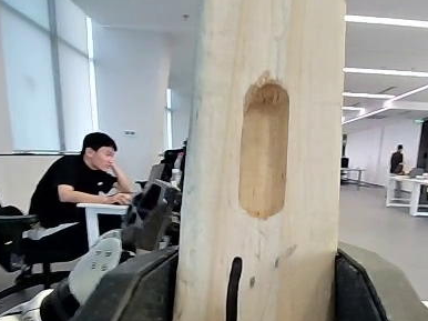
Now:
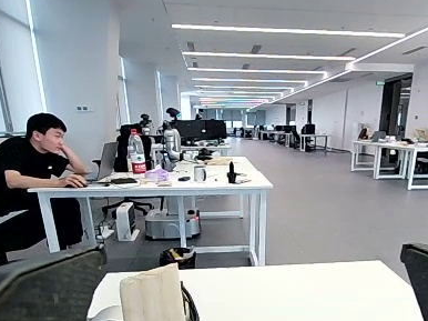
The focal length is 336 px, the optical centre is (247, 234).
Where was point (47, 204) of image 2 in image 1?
[93, 219]
